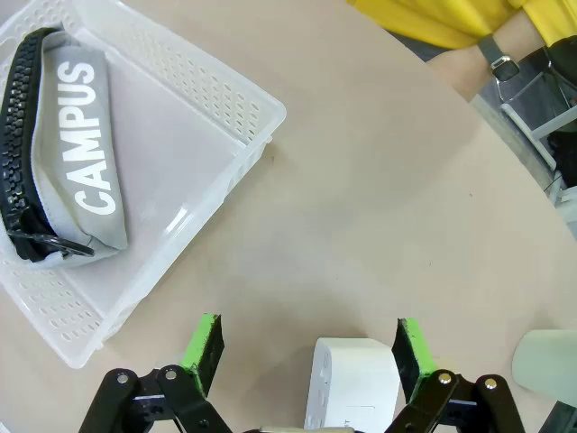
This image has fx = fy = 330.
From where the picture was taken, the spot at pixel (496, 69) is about 32.4cm away.
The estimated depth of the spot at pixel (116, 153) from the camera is 25.5cm.
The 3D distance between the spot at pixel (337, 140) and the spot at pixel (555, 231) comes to 29.6cm.
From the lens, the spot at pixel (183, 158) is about 26.1cm away.
